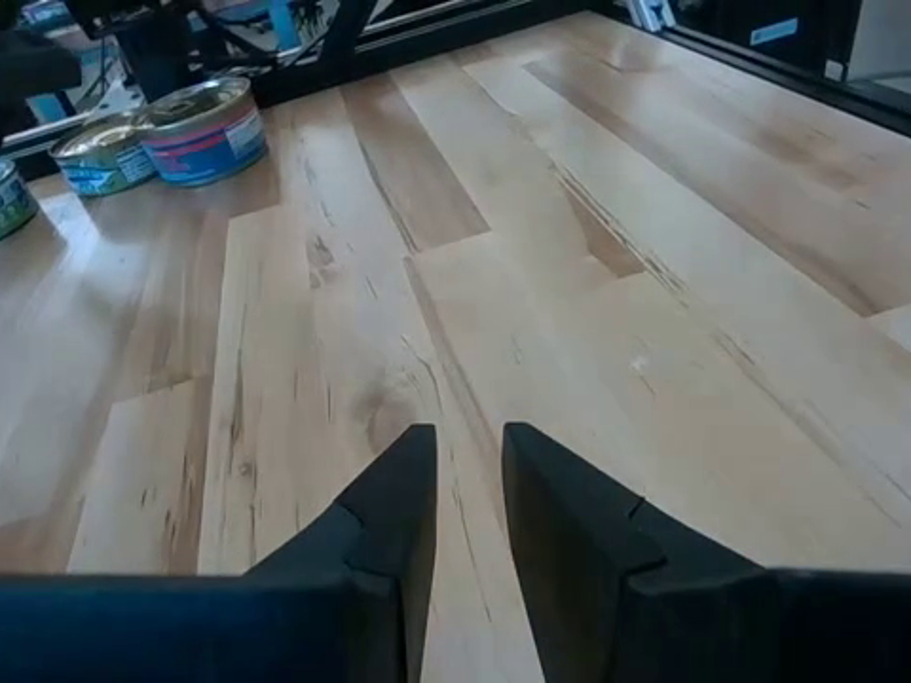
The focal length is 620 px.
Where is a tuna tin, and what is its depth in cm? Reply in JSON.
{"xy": [198, 126], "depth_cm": 39.4}
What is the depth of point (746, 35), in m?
0.56
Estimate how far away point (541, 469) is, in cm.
8.5
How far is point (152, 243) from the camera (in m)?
0.36
